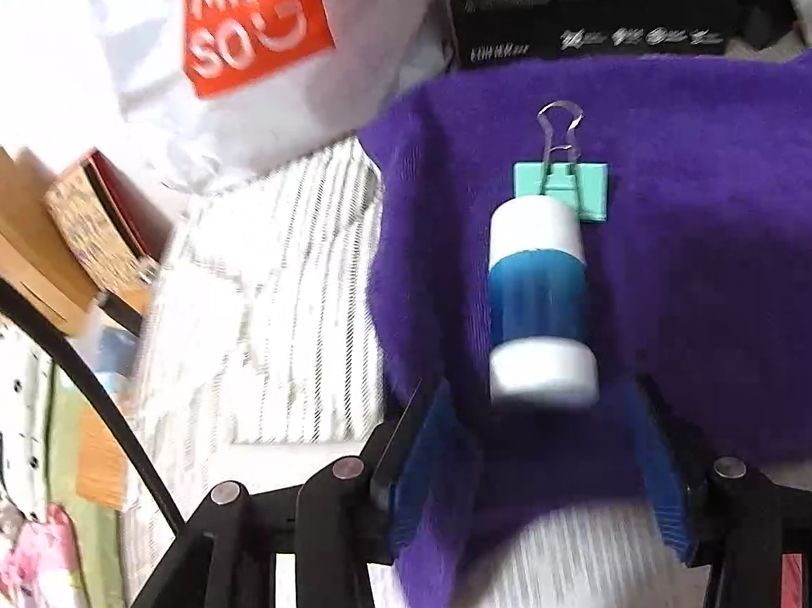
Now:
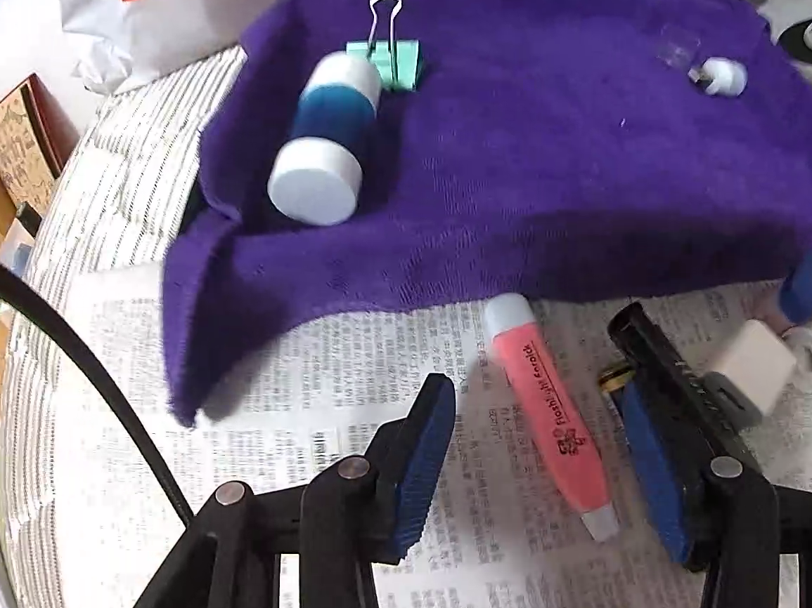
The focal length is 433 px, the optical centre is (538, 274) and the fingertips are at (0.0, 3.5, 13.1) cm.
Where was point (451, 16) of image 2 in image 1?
[617, 117]
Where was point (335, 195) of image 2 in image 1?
[575, 400]
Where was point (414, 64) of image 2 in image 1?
[601, 190]
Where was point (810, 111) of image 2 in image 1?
out of view
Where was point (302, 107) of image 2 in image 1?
[502, 279]
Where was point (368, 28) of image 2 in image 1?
[539, 145]
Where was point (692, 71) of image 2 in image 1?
out of view
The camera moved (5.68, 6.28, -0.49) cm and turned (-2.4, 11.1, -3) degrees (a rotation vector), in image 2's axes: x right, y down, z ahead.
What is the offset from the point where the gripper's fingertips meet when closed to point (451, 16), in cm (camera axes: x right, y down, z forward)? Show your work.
Match in image 1: (617, 117)
Lens distortion: too large to triangulate
Estimated depth ≈ 23.2 cm
Right of the camera ≈ -5.4 cm
Down from the camera ≈ -16.2 cm
Offset = (right, down, depth) - fingertips = (-5.4, -16.2, 23.2) - (0.0, 3.5, 13.1) = (-5.4, -19.7, 10.1) cm
Would the fingertips close on that exact spot? no
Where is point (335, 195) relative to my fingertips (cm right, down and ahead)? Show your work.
Match in image 1: (575, 400)
Lens distortion: large, but it has little effect on this depth
Corrected for the turn = (575, 400) rotated by (2.4, -11.1, 3) degrees = (485, 380)
Shift in y = 380 - 195 = 185 px
Pixels from centre = 380 - 274 = 106 px
Depth = (focal length × move down - pixels from centre × move ahead) / shift = (433 × 6.28 - 106 × (-0.49)) / 185 = (2719.24 - (-51.94)) / 185 = 2771.18 / 185 = 15.0 cm
Right of the camera ≈ -7.7 cm
Down from the camera ≈ -3.0 cm
Offset = (right, down, depth) - fingertips = (-7.7, -3.0, 15.0) - (0.0, 3.5, 13.1) = (-7.7, -6.5, 1.9) cm
Would the fingertips close on that exact spot? no
